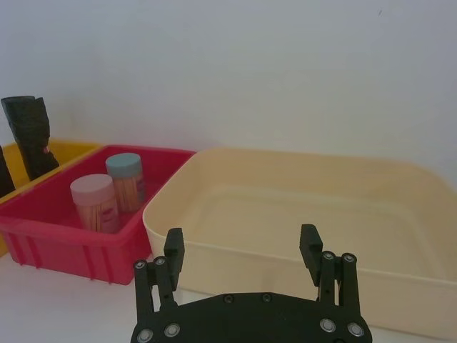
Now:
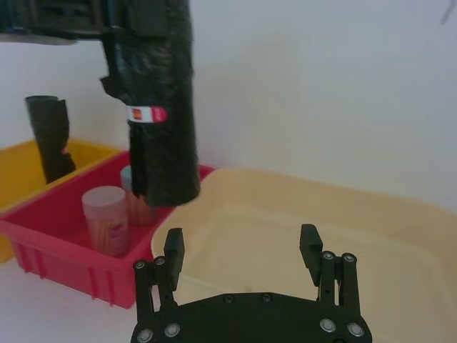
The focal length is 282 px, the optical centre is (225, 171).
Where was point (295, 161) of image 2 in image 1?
[272, 136]
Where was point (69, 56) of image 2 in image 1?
[42, 56]
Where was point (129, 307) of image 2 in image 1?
[128, 283]
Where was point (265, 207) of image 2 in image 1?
[248, 183]
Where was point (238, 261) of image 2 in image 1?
[227, 232]
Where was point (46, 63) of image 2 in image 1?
[19, 65]
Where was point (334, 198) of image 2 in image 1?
[311, 166]
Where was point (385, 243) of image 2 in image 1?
[362, 202]
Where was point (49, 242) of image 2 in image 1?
[43, 227]
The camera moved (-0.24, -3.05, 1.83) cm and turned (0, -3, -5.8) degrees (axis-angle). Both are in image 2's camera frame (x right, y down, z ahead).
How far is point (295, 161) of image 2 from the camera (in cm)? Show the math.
Match in image 1: (272, 136)
Lens distortion: small
Without the rotation = (272, 136) rotated by (0, 3, 5.8) degrees = (291, 141)
Shift in y = 141 − 161 = -20 px
Pixels from centre = 141 − 171 = -30 px
Depth = (focal length × move down − pixels from centre × move ahead) / shift = (282 × (-3.05) − (-30) × 1.83) / (-20) = (-860.1 − (-54.9)) / (-20) = -805.2 / (-20) = 40.3 cm
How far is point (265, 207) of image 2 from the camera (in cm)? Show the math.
Match in image 1: (248, 183)
Lens distortion: small
Without the rotation = (248, 183) rotated by (0, 3, 5.8) degrees = (262, 186)
Shift in y = 186 − 207 = -21 px
Pixels from centre = 186 − 171 = 15 px
Depth = (focal length × move down − pixels from centre × move ahead) / shift = (282 × (-3.05) − 15 × 1.83) / (-21) = (-860.1 − 27.45) / (-21) = -887.55 / (-21) = 42.3 cm
